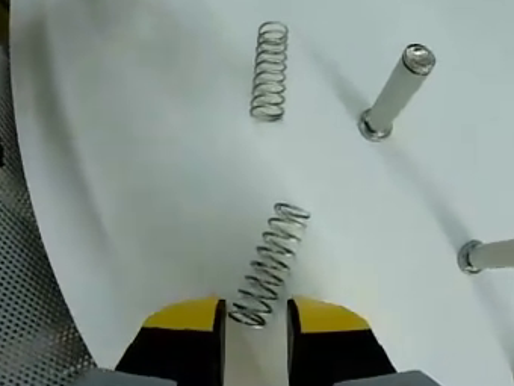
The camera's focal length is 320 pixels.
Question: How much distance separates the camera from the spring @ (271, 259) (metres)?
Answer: 0.131 metres or so.

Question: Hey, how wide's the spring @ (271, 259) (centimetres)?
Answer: 1.7 centimetres or so.

